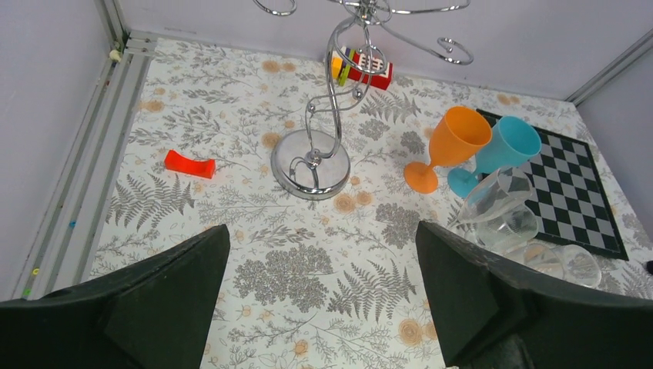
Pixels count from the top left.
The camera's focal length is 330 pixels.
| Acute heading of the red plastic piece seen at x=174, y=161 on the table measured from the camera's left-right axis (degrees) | 6 |
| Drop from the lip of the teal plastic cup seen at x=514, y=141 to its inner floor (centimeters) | 15.9 |
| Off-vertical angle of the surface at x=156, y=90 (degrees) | 90 |
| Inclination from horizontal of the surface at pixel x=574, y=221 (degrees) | 1 |
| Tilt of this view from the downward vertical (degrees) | 33 |
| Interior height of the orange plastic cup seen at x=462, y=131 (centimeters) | 16.4 |
